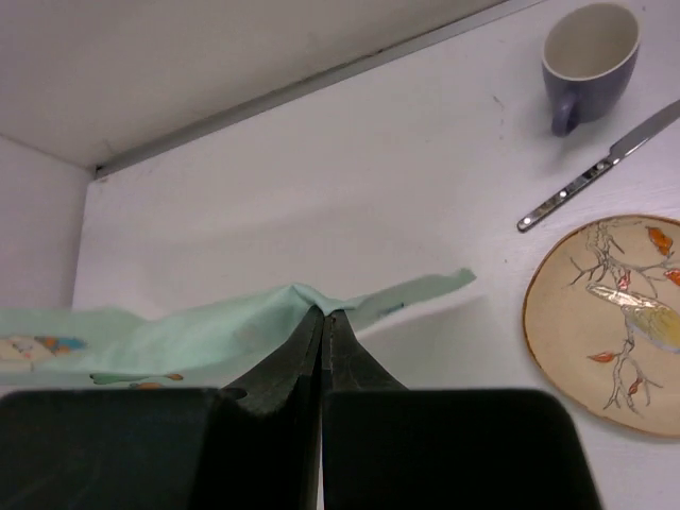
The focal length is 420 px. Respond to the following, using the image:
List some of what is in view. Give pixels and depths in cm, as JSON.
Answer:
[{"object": "knife", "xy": [600, 164], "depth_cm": 44.1}, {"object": "purple cup", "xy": [587, 48], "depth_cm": 40.2}]

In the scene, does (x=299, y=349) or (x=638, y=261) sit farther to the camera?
(x=638, y=261)

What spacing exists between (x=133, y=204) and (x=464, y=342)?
2.187 ft

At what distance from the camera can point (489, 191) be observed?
49.0 cm

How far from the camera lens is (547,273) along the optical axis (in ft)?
1.449

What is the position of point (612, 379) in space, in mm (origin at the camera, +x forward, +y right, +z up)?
(395, 258, -116)

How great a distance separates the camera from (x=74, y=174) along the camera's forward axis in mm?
903

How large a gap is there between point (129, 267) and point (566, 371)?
0.715m

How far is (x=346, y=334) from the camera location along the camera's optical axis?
11.2cm

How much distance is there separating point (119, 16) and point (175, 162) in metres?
0.266

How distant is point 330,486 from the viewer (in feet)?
0.100

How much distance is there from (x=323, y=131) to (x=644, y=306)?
0.456m

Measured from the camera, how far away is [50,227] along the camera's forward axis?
0.842 m

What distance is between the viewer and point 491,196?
19.22 inches

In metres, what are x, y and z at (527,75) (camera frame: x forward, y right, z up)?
(0.502, 0.224, 0.220)

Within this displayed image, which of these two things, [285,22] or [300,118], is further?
[300,118]

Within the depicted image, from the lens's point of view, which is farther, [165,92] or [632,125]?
[165,92]

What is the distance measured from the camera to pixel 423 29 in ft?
1.918
